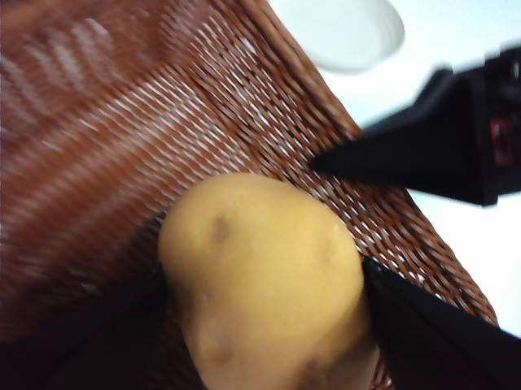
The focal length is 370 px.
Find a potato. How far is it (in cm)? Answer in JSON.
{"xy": [261, 262], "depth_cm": 9.8}
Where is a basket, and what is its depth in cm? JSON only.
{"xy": [134, 99], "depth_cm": 21.8}
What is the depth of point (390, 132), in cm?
17.7
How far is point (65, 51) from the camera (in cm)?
17.8
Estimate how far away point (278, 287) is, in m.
0.096
